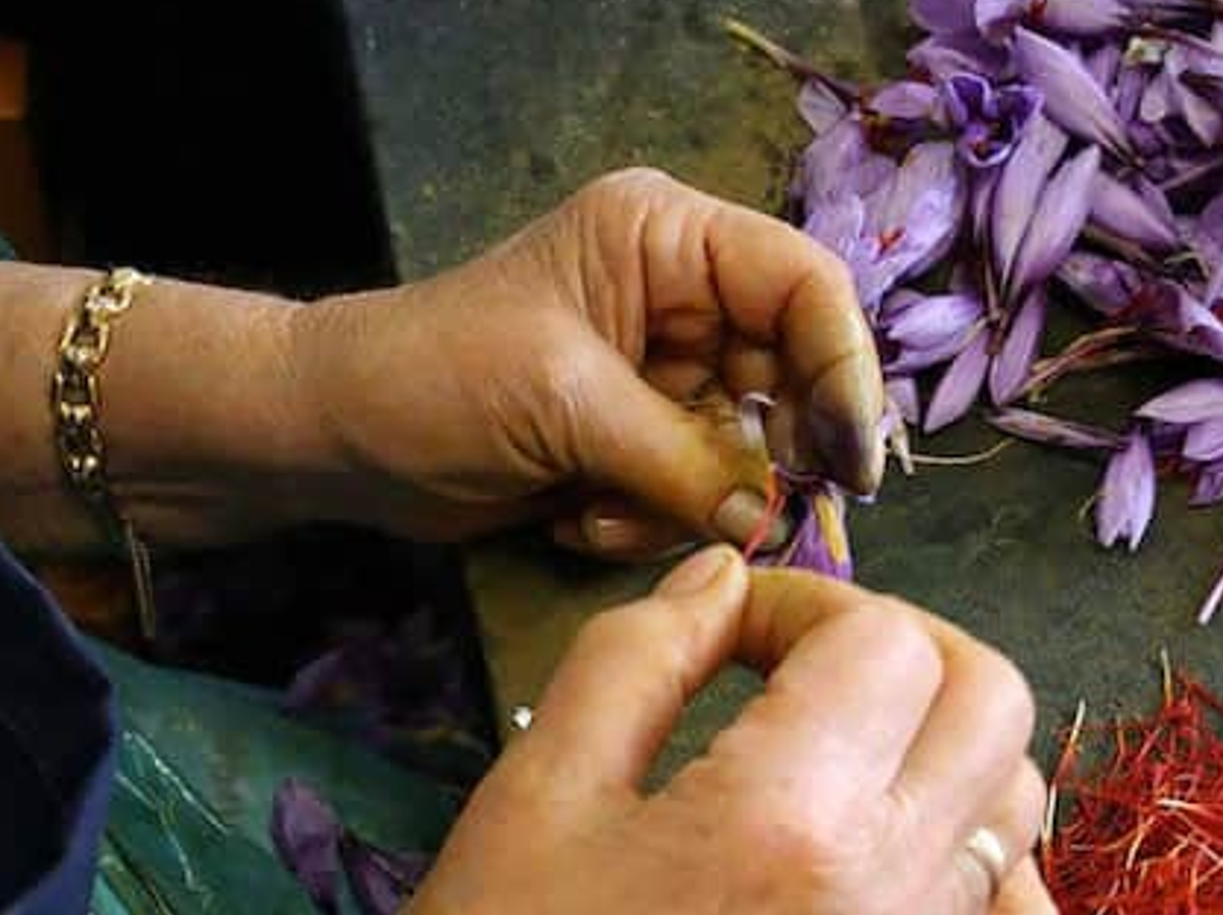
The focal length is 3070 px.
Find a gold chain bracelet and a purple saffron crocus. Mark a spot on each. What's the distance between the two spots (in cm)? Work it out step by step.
Gold chain bracelet: at (86, 417), depth: about 72.6 cm
Purple saffron crocus: at (1127, 494), depth: about 77.0 cm
Difference across the image: about 25.1 cm
Depth difference = 77.0 - 72.6 = 4.4 cm
Distance = sqrt(difference across the image^2 + depth difference^2) = sqrt(25.1^2 + 4.4^2) = 25.5 cm
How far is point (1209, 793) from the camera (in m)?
0.725
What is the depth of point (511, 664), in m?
0.748
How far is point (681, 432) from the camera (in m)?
0.704
